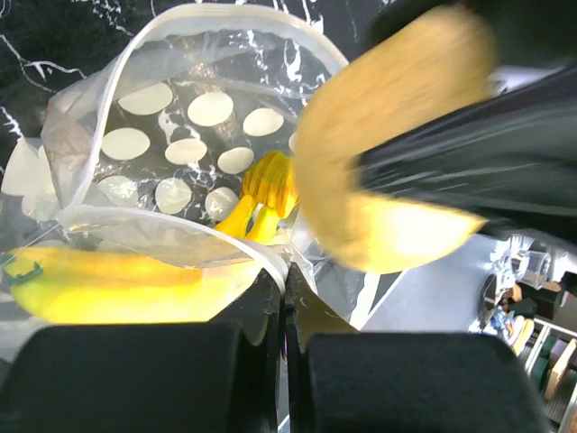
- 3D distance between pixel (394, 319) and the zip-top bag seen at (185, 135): 448 mm.
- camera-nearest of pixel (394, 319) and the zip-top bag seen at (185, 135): The zip-top bag seen at (185, 135).
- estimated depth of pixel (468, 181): 88 mm.
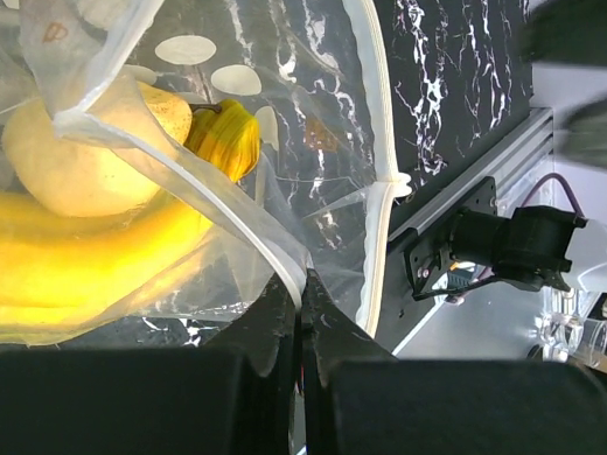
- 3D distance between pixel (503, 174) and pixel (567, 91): 186 mm.
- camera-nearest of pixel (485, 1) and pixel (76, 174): Pixel (76, 174).
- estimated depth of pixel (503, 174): 649 mm.
